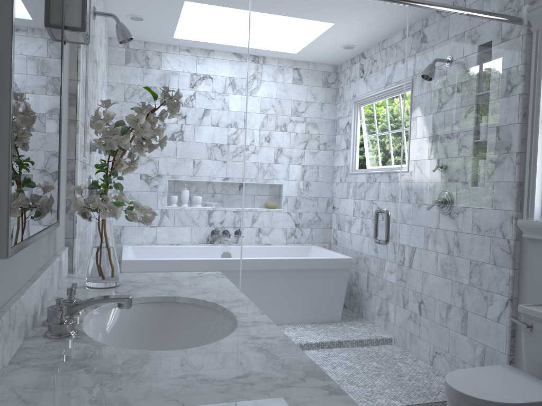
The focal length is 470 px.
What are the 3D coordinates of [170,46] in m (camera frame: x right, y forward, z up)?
(-1.50, 6.97, 2.33)

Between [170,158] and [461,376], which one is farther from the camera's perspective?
[170,158]

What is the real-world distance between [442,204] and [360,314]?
5.27ft

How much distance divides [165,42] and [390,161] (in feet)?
12.2

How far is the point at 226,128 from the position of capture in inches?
260

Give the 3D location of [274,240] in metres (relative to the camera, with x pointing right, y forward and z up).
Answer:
(0.05, 6.12, -0.49)

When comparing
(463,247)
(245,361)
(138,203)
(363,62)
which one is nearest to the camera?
(245,361)

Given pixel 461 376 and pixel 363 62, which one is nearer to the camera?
pixel 461 376

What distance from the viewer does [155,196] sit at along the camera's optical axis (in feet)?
20.3

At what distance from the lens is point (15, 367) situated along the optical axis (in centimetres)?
93

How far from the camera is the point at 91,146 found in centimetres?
502

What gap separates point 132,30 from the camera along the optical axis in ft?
22.2

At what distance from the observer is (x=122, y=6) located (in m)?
6.43

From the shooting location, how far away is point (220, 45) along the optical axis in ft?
22.7

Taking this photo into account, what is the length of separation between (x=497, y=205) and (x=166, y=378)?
514 centimetres

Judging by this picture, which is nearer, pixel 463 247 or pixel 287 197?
pixel 463 247

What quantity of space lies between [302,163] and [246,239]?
139 centimetres

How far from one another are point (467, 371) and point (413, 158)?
13.2ft

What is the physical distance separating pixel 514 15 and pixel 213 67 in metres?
4.93

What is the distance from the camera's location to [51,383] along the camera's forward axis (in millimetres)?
859

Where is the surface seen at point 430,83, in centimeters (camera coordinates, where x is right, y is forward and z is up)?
(209, 615, 157)

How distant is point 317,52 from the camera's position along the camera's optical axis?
7.00 m

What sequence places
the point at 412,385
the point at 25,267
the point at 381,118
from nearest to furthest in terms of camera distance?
1. the point at 25,267
2. the point at 412,385
3. the point at 381,118
